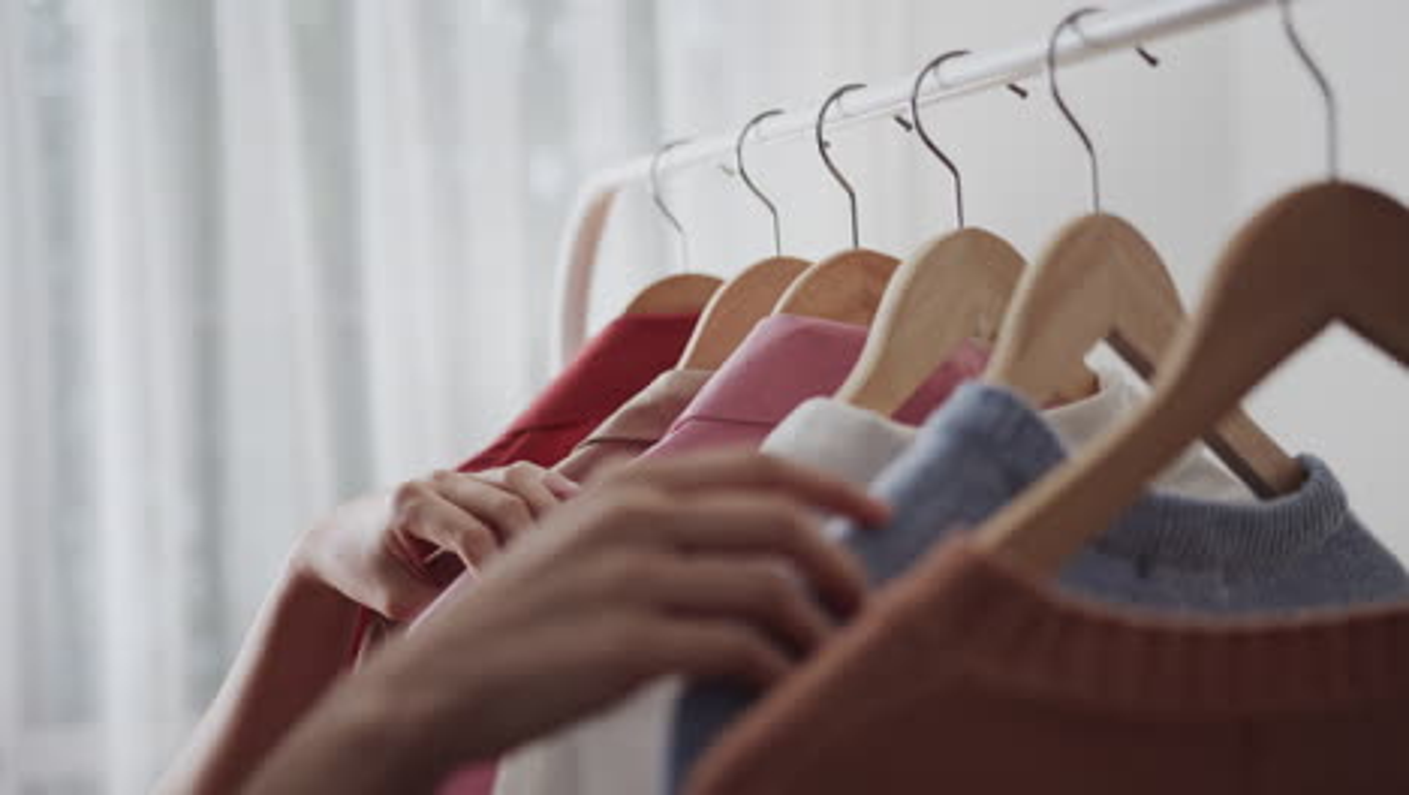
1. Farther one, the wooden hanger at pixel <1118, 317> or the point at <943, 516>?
the wooden hanger at pixel <1118, 317>
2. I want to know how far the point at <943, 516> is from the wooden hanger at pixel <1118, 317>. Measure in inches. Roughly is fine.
about 9in
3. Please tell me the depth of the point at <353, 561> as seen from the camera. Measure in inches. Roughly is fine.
about 58in
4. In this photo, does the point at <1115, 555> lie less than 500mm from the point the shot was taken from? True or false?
false
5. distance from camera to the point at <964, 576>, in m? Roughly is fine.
about 0.94m
